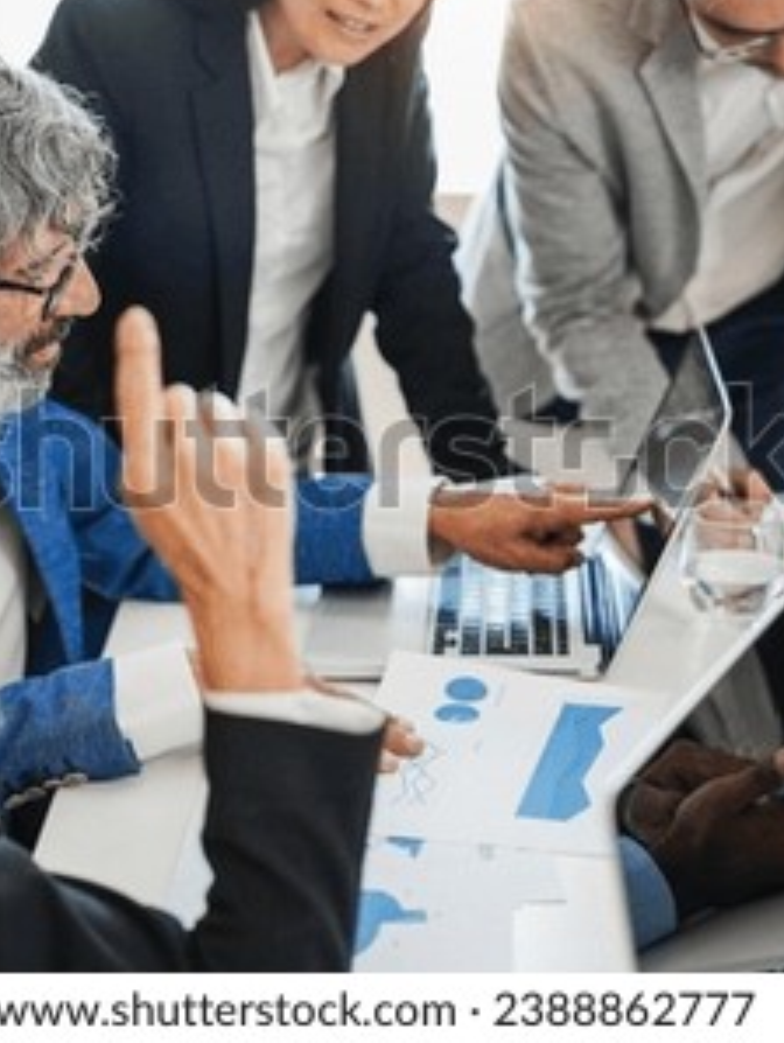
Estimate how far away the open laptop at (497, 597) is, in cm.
150.7
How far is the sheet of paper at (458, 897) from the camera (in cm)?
108.8
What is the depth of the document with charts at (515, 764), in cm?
124.4
